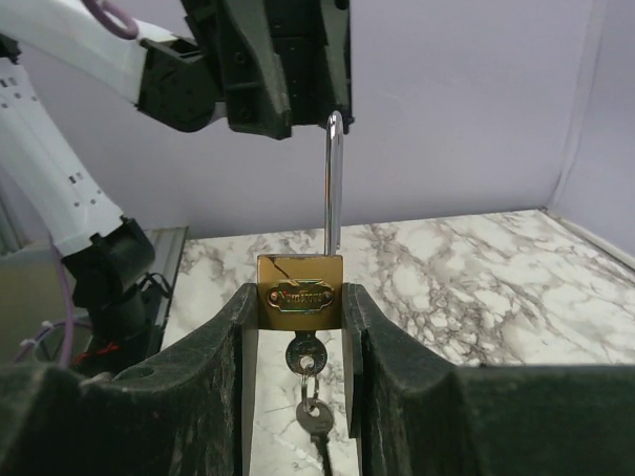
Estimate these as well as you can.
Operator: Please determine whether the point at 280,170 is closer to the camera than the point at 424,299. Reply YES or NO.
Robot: NO.
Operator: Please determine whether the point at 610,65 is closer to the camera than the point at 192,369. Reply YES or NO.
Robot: NO.
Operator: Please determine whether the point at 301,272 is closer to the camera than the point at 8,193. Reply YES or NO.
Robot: YES.
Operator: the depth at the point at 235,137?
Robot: 718 millimeters.
